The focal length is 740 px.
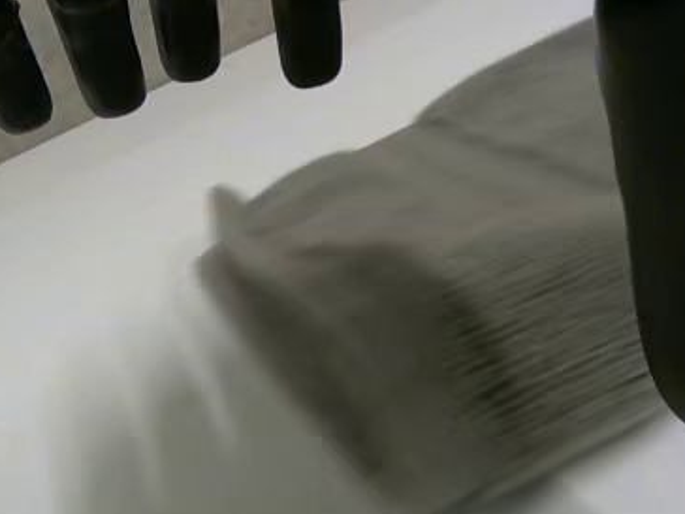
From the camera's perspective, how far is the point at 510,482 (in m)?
0.16

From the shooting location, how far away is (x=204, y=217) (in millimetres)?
343

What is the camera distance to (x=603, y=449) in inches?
6.19

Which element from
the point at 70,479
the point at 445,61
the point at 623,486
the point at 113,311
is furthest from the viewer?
the point at 445,61

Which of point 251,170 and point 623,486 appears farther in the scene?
point 251,170

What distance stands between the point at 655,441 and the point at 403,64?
32.4cm

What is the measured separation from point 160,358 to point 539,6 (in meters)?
0.32

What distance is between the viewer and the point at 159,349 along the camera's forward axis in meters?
0.26

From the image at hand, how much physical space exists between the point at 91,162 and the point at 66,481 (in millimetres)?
323

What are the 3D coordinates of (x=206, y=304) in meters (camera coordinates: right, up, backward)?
(-0.050, -0.018, -0.271)

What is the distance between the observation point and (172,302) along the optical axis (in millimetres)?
282

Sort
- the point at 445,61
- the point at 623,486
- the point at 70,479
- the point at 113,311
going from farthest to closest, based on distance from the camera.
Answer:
the point at 445,61 → the point at 113,311 → the point at 70,479 → the point at 623,486

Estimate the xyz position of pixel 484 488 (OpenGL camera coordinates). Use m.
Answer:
(0.031, -0.050, -0.159)

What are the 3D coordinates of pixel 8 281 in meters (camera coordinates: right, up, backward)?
(-0.164, -0.012, -0.359)

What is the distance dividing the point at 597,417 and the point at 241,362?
111 mm

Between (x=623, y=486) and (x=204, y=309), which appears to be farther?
(x=204, y=309)

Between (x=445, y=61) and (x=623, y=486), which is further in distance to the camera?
(x=445, y=61)

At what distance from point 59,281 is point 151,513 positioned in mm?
179

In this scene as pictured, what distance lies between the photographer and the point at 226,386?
22.3 centimetres

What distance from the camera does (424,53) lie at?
1.468 feet

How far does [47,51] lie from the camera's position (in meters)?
0.60

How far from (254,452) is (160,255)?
0.15 meters

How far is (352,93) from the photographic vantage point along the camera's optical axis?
42.6 cm
